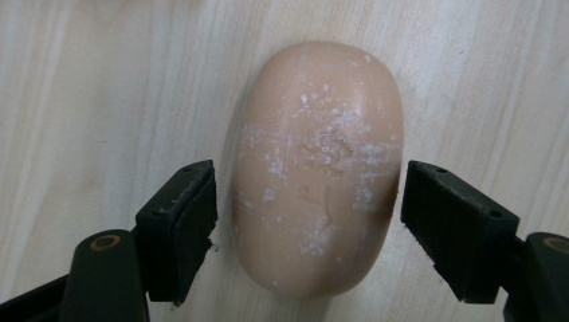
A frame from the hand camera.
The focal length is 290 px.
| the soap bar at (x=316, y=167) range from camera | 8 centimeters |
| the table at (x=101, y=81) range from camera | 12 centimeters |
| the surface at (x=219, y=205) range from camera | 12 centimeters |
| the surface at (x=514, y=281) range from camera | 6 centimeters |
| the surface at (x=152, y=222) range from camera | 6 centimeters |
| the surface at (x=210, y=172) range from camera | 9 centimeters |
